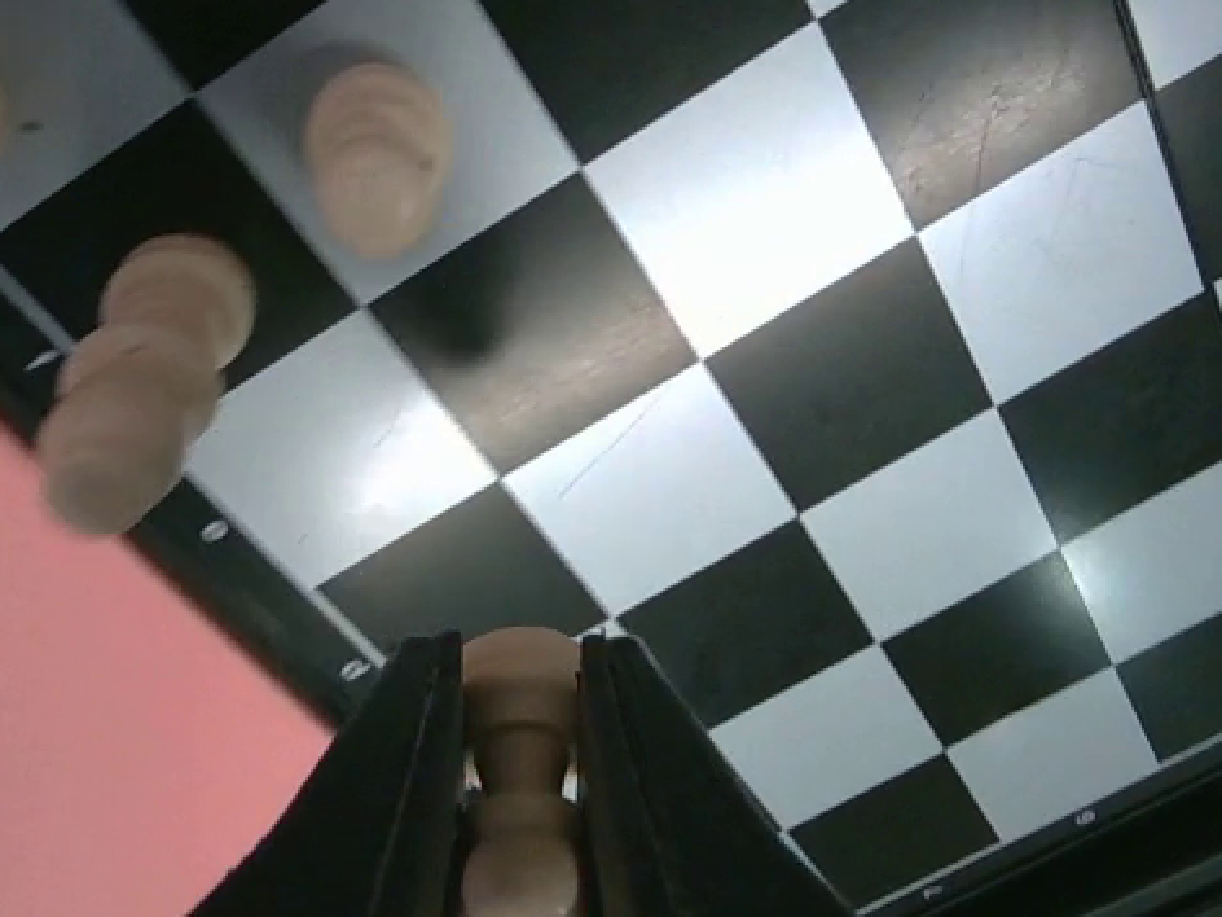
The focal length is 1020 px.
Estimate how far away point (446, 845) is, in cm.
8.1
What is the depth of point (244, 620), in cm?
14.4
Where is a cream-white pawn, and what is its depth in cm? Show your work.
Location: (143, 384)
Endpoints: (78, 348), (210, 420)
Apparent span = sqrt((210 - 78)**2 + (420 - 348)**2) = 150 px
Actual span ~ 1.4 cm
Distance = focal length * actual span / apparent span = 1020 * 1.4 / 150 = 9.5 cm
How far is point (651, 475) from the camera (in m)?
0.140
